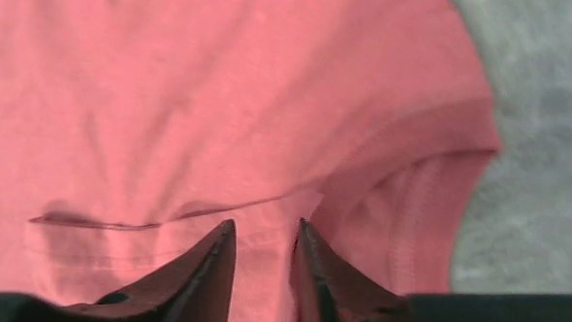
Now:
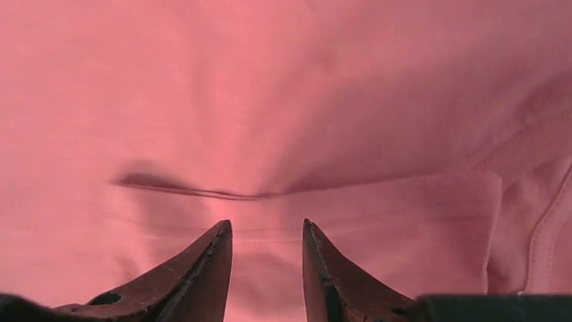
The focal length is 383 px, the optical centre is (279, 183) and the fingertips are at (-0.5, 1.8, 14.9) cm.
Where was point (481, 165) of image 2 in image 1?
[325, 186]
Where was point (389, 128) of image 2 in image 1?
[240, 159]
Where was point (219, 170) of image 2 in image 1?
[114, 205]
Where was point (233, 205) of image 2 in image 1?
[128, 235]
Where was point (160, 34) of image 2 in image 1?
[59, 94]
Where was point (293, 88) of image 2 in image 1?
[160, 131]
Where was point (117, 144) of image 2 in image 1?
[38, 188]
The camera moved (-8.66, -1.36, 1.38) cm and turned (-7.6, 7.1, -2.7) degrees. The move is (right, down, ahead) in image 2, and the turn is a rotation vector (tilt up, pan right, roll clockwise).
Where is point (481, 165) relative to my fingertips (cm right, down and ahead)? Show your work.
Match in image 1: (325, 186)
Lens distortion: small
Without the rotation = (325, 186) rotated by (7.6, -7.1, 2.7) degrees = (278, 136)
Shift in x = 278 - 481 = -203 px
Pixels from centre = 278 - 279 = -1 px
Depth = (focal length * move right - pixels from centre * move ahead) / shift = (383 * (-8.66) - (-1) * 1.38) / (-203) = (-3316.78 - (-1.38)) / (-203) = -3315.4 / (-203) = 16.3 cm
Right of the camera = (x - centre x) * depth / focal length = (481 - 279) * 16.3 / 383 = 8.6 cm
Down from the camera = (y - centre y) * depth / focal length = (165 - 183) * 16.3 / 383 = -0.8 cm
From the fingertips = (right, down, depth) - fingertips = (8.6, -0.8, 16.3) - (-0.5, 1.8, 14.9) = (9.1, -2.6, 1.4) cm
Between the fingers? no
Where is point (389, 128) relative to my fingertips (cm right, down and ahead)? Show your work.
Match in image 1: (240, 159)
Lens distortion: small
Without the rotation = (240, 159) rotated by (7.6, -7.1, 2.7) degrees = (192, 103)
Shift in x = 192 - 389 = -197 px
Pixels from centre = 192 - 279 = -87 px
Depth = (focal length * move right - pixels from centre * move ahead) / shift = (383 * (-8.66) - (-87) * 1.38) / (-197) = (-3316.78 - (-120.06)) / (-197) = -3196.72 / (-197) = 16.2 cm
Right of the camera = (x - centre x) * depth / focal length = (389 - 279) * 16.2 / 383 = 4.7 cm
Down from the camera = (y - centre y) * depth / focal length = (128 - 183) * 16.2 / 383 = -2.3 cm
From the fingertips = (right, down, depth) - fingertips = (4.7, -2.3, 16.2) - (-0.5, 1.8, 14.9) = (5.2, -4.1, 1.3) cm
Between the fingers? no
